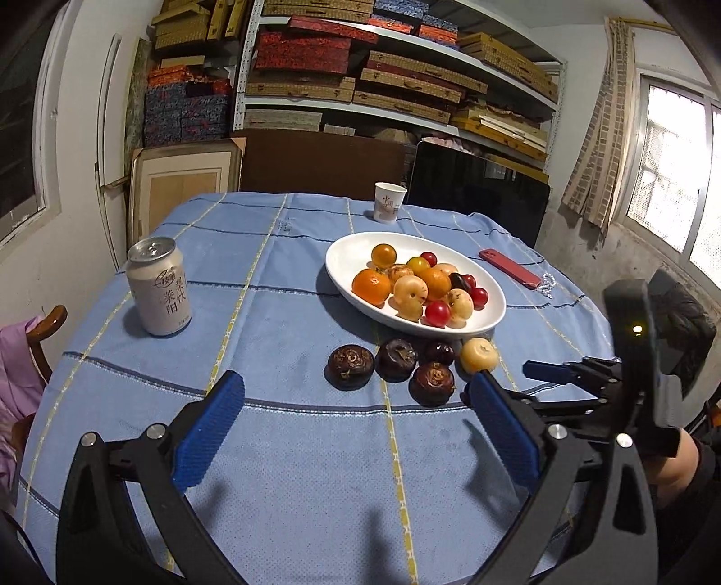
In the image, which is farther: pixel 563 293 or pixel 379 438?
pixel 563 293

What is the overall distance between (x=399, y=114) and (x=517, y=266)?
110.1 cm

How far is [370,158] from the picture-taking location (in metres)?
1.288

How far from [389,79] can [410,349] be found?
1.381m

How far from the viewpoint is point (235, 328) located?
0.898ft

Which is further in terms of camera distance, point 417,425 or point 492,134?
point 492,134

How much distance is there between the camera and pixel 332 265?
1.134 ft

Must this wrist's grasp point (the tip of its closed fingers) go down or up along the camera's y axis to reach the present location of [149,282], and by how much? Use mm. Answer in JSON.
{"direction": "up", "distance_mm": 48}

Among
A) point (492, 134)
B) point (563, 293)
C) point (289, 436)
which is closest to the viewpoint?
point (289, 436)

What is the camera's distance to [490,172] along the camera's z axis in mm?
1318

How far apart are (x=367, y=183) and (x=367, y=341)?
4.039 feet

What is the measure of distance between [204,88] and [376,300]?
1.648 meters

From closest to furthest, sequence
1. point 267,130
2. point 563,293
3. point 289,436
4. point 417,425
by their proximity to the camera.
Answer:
1. point 289,436
2. point 417,425
3. point 563,293
4. point 267,130

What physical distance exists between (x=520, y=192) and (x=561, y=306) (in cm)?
131.4

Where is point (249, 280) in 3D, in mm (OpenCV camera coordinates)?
(-140, -22, 347)

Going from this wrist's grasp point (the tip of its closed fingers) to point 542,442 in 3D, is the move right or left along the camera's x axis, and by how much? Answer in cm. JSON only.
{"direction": "right", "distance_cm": 5.5}

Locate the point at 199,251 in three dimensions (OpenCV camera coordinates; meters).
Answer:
(-0.244, -0.071, 0.380)

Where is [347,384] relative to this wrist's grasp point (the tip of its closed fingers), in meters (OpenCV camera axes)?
(-0.007, 0.043, 0.105)

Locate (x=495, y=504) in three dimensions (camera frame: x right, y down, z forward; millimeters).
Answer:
(111, 166, 153)

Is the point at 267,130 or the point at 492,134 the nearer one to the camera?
the point at 267,130

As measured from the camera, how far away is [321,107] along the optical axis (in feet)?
3.732

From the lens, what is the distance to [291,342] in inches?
10.82

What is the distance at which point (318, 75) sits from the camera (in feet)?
3.294

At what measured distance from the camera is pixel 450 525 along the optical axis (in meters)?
0.141

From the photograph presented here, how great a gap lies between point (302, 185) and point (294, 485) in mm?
1344

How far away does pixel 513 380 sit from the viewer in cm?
27.5

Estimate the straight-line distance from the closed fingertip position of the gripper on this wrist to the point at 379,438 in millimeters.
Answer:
109
